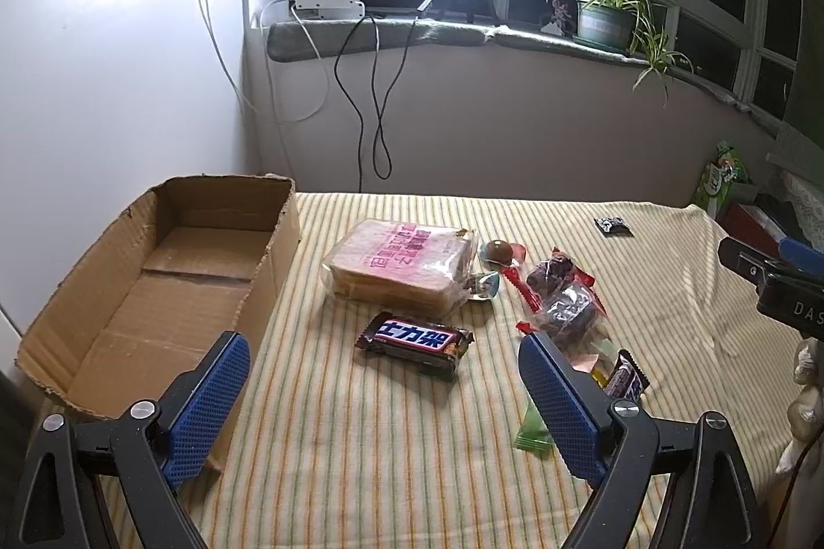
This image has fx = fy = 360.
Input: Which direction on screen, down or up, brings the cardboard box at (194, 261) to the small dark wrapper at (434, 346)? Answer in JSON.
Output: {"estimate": "down"}
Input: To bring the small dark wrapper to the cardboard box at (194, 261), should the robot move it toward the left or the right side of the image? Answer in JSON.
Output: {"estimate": "left"}
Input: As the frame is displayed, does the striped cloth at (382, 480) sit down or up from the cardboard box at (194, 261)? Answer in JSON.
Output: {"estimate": "down"}
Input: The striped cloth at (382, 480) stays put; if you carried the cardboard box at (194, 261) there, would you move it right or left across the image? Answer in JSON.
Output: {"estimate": "right"}
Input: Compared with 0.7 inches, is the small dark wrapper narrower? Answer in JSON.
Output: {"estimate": false}
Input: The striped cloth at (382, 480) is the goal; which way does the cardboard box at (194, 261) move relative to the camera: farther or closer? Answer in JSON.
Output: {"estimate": "closer"}
